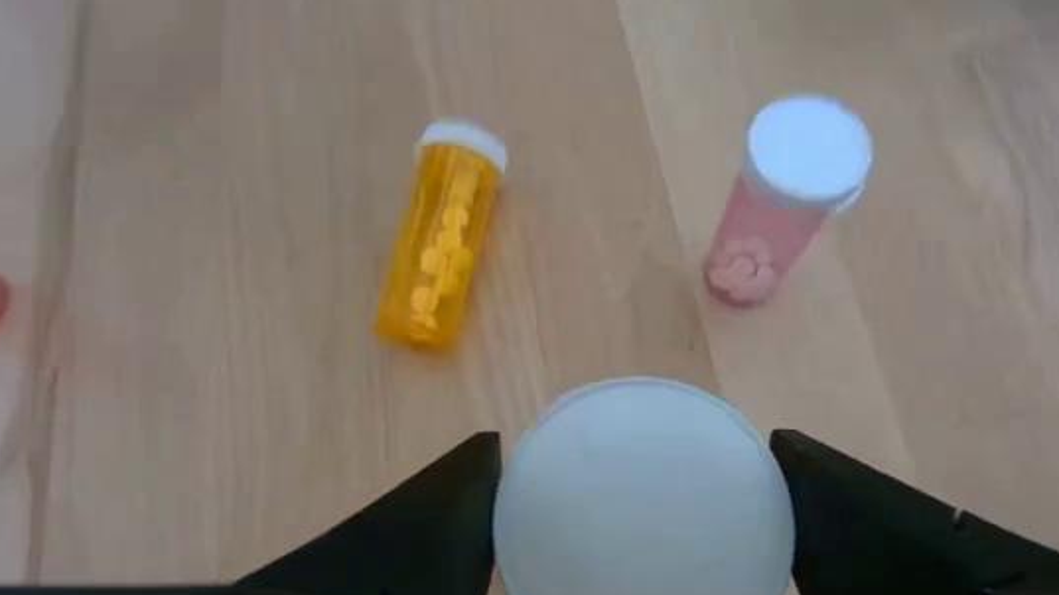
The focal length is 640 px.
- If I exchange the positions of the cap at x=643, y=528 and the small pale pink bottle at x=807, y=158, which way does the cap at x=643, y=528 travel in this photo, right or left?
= right
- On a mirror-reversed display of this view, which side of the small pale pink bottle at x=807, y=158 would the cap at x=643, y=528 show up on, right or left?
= right
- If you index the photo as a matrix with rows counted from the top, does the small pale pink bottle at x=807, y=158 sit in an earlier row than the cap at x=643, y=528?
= yes
